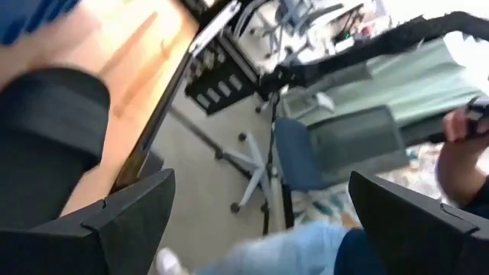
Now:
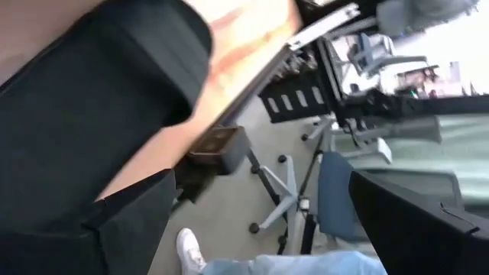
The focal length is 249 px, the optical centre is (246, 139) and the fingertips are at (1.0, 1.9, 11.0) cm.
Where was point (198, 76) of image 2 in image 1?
[96, 130]
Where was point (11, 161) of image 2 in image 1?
out of view
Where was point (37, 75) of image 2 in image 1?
out of view
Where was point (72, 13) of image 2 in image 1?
out of view
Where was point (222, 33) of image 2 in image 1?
[118, 70]
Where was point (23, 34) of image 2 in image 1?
out of view
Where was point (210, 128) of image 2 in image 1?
[130, 155]
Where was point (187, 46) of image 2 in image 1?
[79, 109]
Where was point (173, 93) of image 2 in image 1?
[79, 152]
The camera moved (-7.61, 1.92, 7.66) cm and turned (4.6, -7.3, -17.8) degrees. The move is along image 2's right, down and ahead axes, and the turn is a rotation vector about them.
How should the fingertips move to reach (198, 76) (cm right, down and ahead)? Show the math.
In image 1: (96, 130)
Lens distortion: small
With the camera's turn undone = (96, 130) rotated by (-4.6, 7.3, 17.8) degrees = (143, 112)
Shift in x = 143 - 198 = -55 px
Pixels from centre = 143 - 246 = -103 px
Depth = (focal length * move right - pixels from centre * move ahead) / shift = (249 * (-7.61) - (-103) * 7.66) / (-55) = (-1894.89 - (-788.98)) / (-55) = -1105.91 / (-55) = 20.1 cm
Right of the camera = (x - centre x) * depth / focal length = (198 - 246) * 20.1 / 249 = -3.9 cm
Down from the camera = (y - centre y) * depth / focal length = (76 - 139) * 20.1 / 249 = -5.1 cm
From the fingertips = (right, down, depth) - fingertips = (-3.9, -5.1, 20.1) - (1.0, 1.9, 11.0) = (-4.9, -7.0, 9.1) cm
If I closed now, would that point be between the fingertips? no
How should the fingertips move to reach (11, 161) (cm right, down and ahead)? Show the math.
In image 1: out of view, so can't triangulate
Depth by eye ≈ 14.2 cm
Right of the camera ≈ -13.6 cm
Down from the camera ≈ 1.3 cm
From the fingertips = (right, down, depth) - fingertips = (-13.6, 1.3, 14.2) - (1.0, 1.9, 11.0) = (-14.6, -0.6, 3.2) cm
If I closed now, would that point be between the fingertips? no
